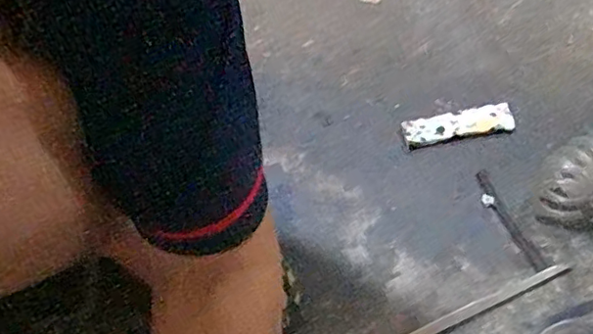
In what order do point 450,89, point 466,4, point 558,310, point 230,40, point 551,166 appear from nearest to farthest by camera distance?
point 230,40, point 558,310, point 551,166, point 450,89, point 466,4

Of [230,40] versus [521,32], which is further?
[521,32]

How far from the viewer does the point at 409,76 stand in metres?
0.725

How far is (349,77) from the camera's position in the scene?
741 mm

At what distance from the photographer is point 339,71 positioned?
75.2 cm

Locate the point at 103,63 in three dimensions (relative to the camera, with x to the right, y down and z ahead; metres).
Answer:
(-0.092, -0.049, 0.298)

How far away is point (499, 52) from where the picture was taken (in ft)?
2.477

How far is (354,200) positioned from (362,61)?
0.209m

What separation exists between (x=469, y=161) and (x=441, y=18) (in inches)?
9.68

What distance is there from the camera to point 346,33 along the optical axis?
78.3 centimetres

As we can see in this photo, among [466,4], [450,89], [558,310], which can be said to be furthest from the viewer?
[466,4]

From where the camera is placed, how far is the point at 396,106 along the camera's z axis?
697 mm

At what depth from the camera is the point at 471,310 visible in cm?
55.0

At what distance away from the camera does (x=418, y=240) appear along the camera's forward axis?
597 mm

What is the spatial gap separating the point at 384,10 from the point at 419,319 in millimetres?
434

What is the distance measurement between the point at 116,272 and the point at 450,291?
0.326 metres

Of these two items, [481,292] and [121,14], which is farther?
[481,292]

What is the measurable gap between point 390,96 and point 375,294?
0.842ft

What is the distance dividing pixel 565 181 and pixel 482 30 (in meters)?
0.285

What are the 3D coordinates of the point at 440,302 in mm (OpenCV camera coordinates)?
(146, 136, 558)

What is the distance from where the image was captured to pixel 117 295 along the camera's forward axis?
55.9 centimetres

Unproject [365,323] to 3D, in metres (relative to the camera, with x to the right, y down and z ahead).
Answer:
(0.069, 0.155, 0.556)

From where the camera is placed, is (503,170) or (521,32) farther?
(521,32)
